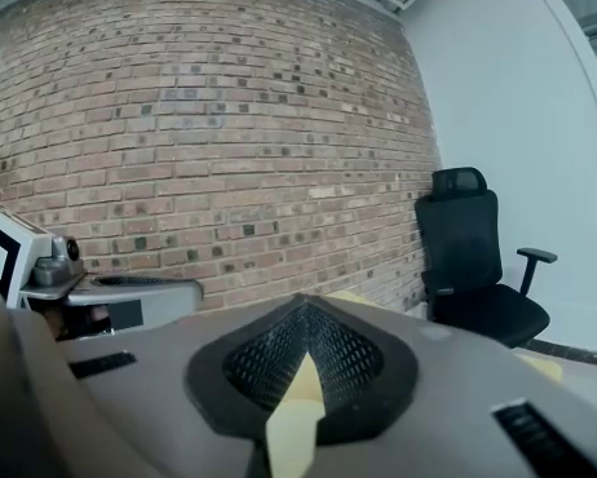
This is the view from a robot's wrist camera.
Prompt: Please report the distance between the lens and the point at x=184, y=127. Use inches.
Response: 23.1 in.

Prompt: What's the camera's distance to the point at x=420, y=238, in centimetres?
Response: 109.2 cm.

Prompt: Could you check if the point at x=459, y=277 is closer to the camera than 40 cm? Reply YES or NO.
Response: NO.

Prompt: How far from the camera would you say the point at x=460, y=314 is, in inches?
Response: 33.1 in.

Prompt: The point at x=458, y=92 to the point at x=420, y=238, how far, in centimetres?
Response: 104.7 cm.

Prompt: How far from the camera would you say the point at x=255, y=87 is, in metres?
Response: 0.655 m.

